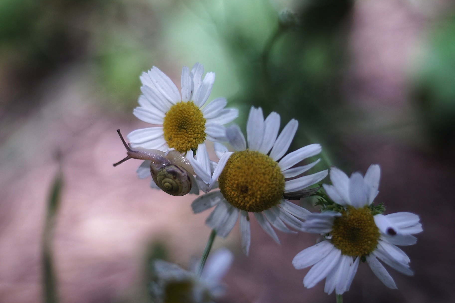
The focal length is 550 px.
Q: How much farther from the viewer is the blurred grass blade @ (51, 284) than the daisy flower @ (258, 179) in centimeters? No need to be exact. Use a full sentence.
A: Behind the daisy flower @ (258, 179), at a greater camera distance, sits the blurred grass blade @ (51, 284), by 3cm.
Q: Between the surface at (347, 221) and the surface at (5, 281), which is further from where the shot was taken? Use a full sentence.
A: Of the surface at (5, 281) and the surface at (347, 221), the one sitting further away is the surface at (5, 281).
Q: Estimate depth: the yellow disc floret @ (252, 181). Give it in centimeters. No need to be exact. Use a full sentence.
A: The distance between the lens and the yellow disc floret @ (252, 181) is 9cm.
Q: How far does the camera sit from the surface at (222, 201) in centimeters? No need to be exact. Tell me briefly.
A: The scene depth at the surface at (222, 201) is 10cm.
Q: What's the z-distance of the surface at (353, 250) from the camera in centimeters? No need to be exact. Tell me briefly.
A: The surface at (353, 250) sits 9cm from the camera.
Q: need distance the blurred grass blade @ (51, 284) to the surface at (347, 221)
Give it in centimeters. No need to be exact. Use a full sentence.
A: Taking depth into account, the blurred grass blade @ (51, 284) and the surface at (347, 221) are 7cm apart.
